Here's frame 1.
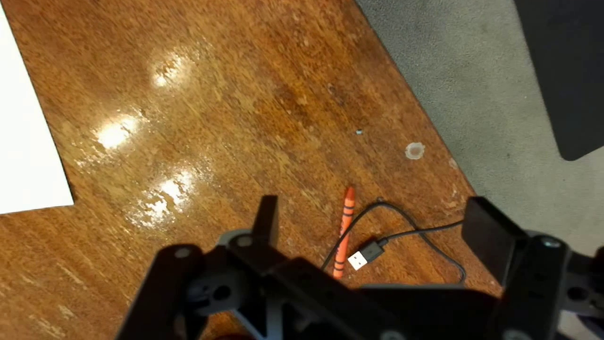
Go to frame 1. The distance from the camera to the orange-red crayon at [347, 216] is 280 mm.
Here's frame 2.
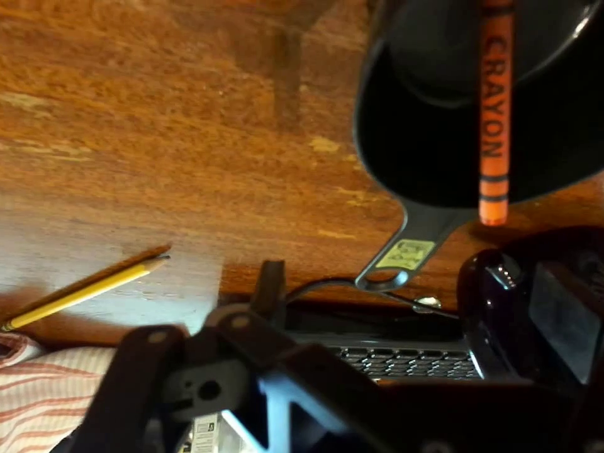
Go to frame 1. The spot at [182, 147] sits 260 mm from the camera.
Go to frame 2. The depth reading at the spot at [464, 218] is 150 mm.
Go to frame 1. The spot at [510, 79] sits 1007 mm from the camera.
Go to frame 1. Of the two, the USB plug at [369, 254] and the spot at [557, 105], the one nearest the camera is the USB plug at [369, 254].
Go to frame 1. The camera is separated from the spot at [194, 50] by 239 mm.
